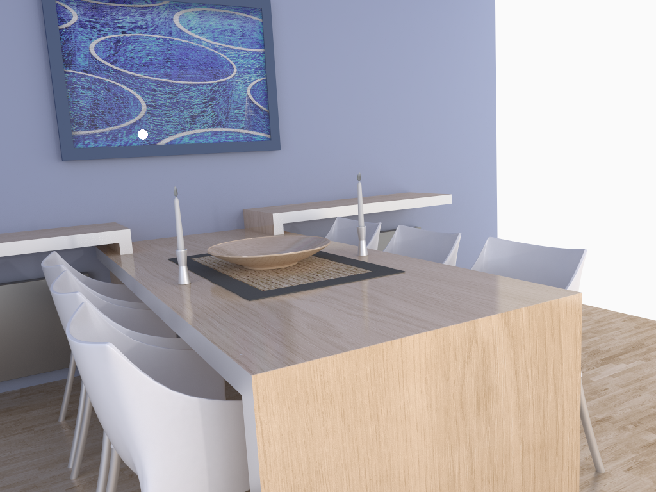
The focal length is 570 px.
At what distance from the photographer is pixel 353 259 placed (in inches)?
90.8

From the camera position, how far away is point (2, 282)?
296 cm

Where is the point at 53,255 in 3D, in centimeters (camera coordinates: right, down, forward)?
(-121, 4, 250)

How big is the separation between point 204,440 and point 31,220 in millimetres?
2225

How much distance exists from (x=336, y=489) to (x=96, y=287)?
1776 millimetres

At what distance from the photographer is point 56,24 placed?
9.47 ft

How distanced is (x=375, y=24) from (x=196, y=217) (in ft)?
5.91

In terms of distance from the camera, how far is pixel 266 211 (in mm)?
3297

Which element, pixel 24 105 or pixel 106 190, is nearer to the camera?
pixel 24 105

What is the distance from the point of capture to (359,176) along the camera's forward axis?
7.69 ft

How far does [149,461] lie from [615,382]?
2.30 metres

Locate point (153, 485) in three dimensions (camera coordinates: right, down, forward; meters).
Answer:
(-0.38, 0.52, 1.22)

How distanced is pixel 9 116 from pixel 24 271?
0.80 m

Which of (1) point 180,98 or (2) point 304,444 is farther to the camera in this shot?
(1) point 180,98

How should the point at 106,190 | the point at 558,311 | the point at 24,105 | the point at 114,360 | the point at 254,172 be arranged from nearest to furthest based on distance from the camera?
the point at 114,360, the point at 558,311, the point at 24,105, the point at 106,190, the point at 254,172

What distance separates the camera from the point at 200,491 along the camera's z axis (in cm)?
128

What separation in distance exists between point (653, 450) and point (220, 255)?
1.75 m

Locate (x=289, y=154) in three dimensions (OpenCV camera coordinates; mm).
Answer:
(-247, -595, 3674)

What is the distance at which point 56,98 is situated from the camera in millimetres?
2922

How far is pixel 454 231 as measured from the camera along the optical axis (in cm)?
443

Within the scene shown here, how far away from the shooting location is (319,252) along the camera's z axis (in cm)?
250

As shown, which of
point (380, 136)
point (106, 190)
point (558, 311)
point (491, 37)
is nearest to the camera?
point (558, 311)

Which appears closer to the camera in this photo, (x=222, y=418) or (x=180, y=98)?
(x=222, y=418)
